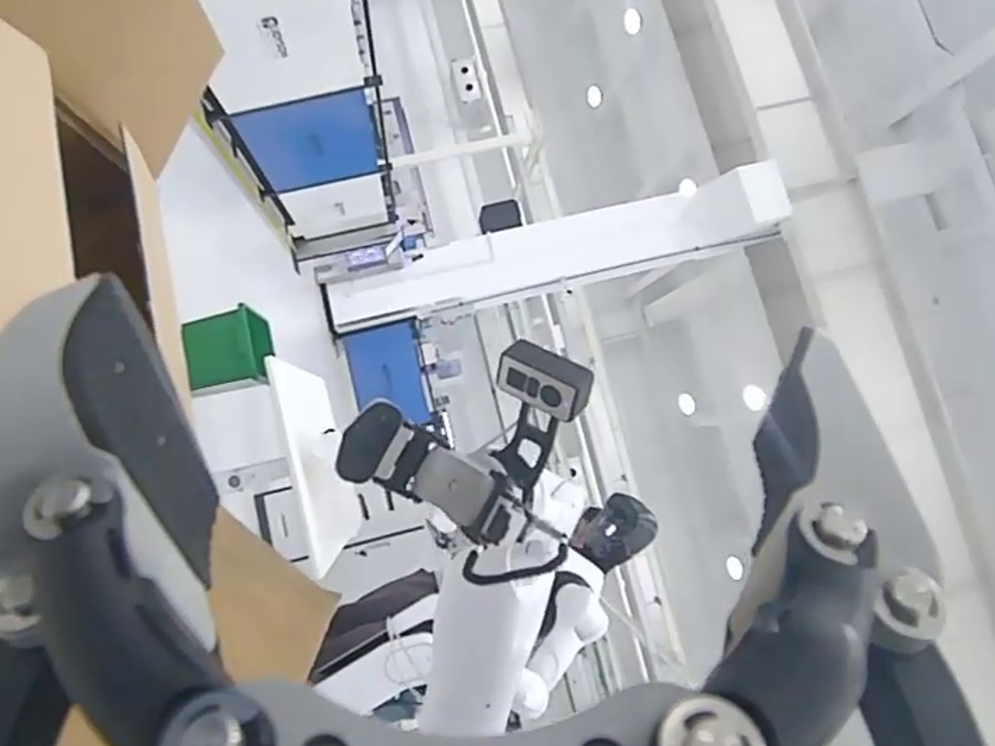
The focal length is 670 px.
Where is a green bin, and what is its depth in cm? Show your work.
Pixel: (228, 344)
Edge pixels: (223, 314), (235, 384)
Apparent size = √((235 − 223)² + (384 − 314)²) = 71 px
Physical size ≈ 23.1 cm
Depth = focal length × physical size ÷ apparent size = 670 × 23.1 ÷ 71 = 218.0 cm
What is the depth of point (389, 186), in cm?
562.1
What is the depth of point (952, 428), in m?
4.468
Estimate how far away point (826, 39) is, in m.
4.616
